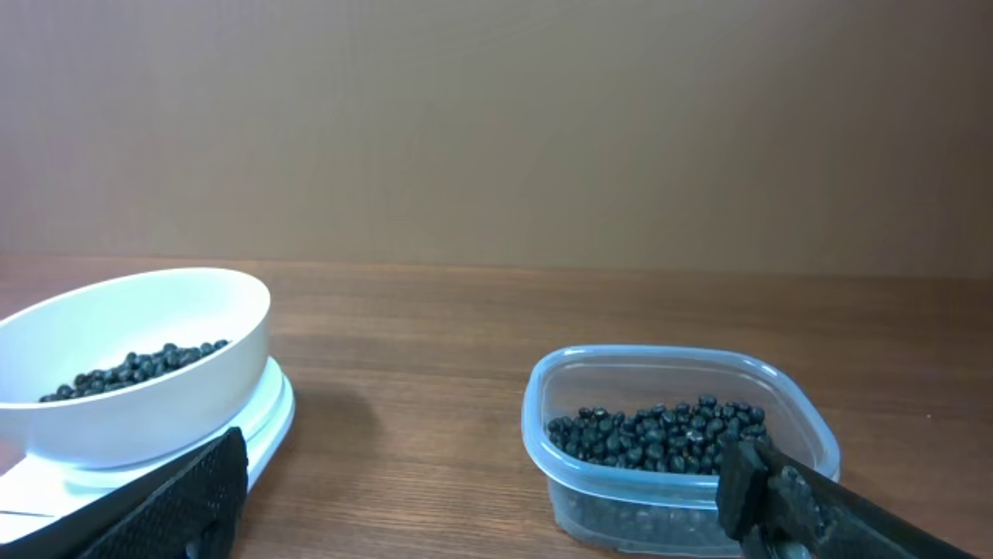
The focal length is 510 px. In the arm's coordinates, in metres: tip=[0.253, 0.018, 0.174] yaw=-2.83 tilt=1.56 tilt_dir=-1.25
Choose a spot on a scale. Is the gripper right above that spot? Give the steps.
Scale: at (47, 488)
Going straight down, the gripper lands: below the picture
Gap right in the picture ≈ -0.267 m
Gap up in the picture ≈ 0.141 m
Picture right, in the arm's axes = (cos(yaw), sin(yaw)) = (cos(-2.83), sin(-2.83)) = (-0.952, -0.307)
Picture up, in the arm's axes = (-sin(yaw), cos(yaw)) = (0.307, -0.952)
Move = gap right × picture right + gap up × picture up = -0.267 × (-0.952, -0.307) + 0.141 × (0.307, -0.952) = (0.297, -0.052) m
New position = tip + move = (0.253, 0.018) + (0.297, -0.052) = (0.550, -0.034) m
Distance to move = √(0.297² + (-0.052)²) = 0.302 m
Lined up (within 0.02 m)? 0.302 ≥ 0.02, so no
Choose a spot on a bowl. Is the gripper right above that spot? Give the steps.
Bowl: at (188, 308)
Going straight down, the gripper lands: below the picture
Gap right in the picture ≈ -0.241 m
Gap up in the picture ≈ 0.269 m
Picture right, in the arm's axes = (cos(yaw), sin(yaw)) = (cos(-2.83), sin(-2.83)) = (-0.952, -0.307)
Picture up, in the arm's axes = (-sin(yaw), cos(yaw)) = (0.307, -0.952)
Move = gap right × picture right + gap up × picture up = -0.241 × (-0.952, -0.307) + 0.269 × (0.307, -0.952) = (0.312, -0.182) m
New position = tip + move = (0.253, 0.018) + (0.312, -0.182) = (0.565, -0.164) m
Distance to move = √(0.312² + (-0.182)²) = 0.361 m
Lined up (within 0.02 m)? 0.361 ≥ 0.02, so no
